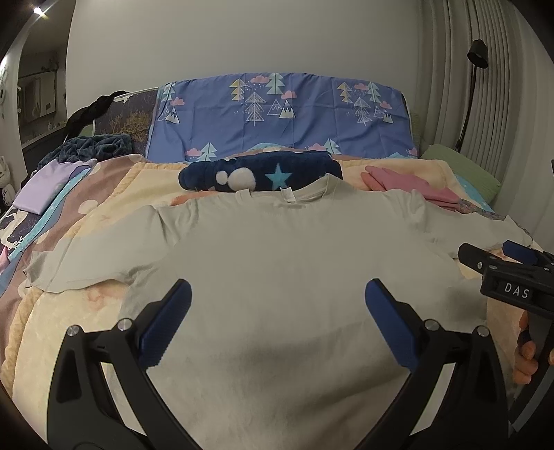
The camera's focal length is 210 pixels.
Question: How far away from the viewer does the surface at <320, 65> sit? (in mm) Leave out the unit.
Answer: 1026

Question: Which one is more distant from the lens: the surface at <341, 218> or the surface at <419, 344>?
Answer: surface at <341, 218>

Question: Answer this for the image: the surface at <434, 139> closer to the camera than the surface at <446, 278>?
Answer: No

Question: distance camera the surface at <275, 101>
(in mm) Leave out the unit.
Answer: 955

Question: Tell me the distance from the camera to the surface at <291, 243>. (in mm) Leave out the unit.
Answer: 321

